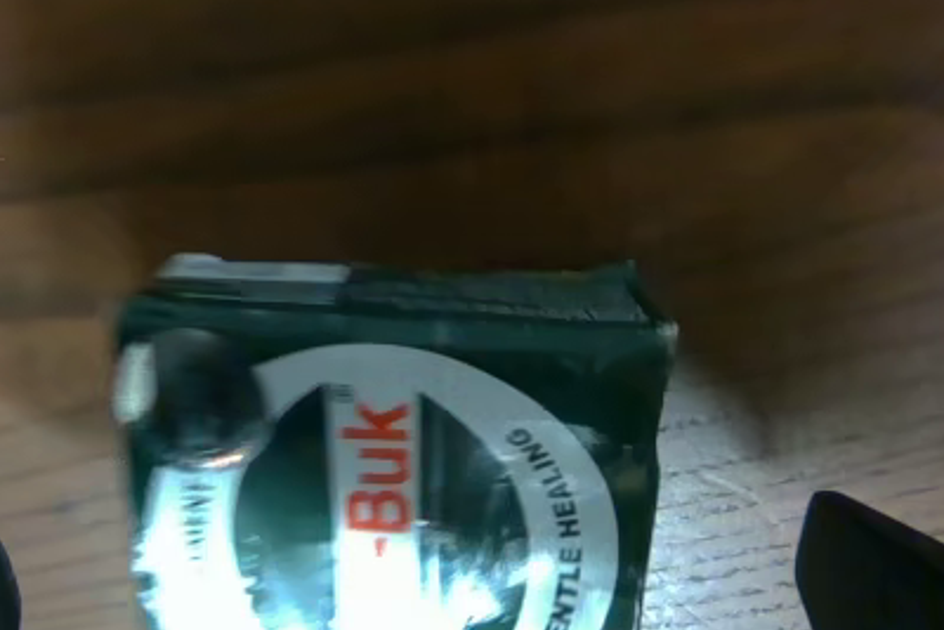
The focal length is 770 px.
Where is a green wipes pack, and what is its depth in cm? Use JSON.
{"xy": [388, 423], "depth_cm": 8.2}
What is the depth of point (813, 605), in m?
0.092
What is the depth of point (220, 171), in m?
0.104
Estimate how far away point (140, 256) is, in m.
0.108
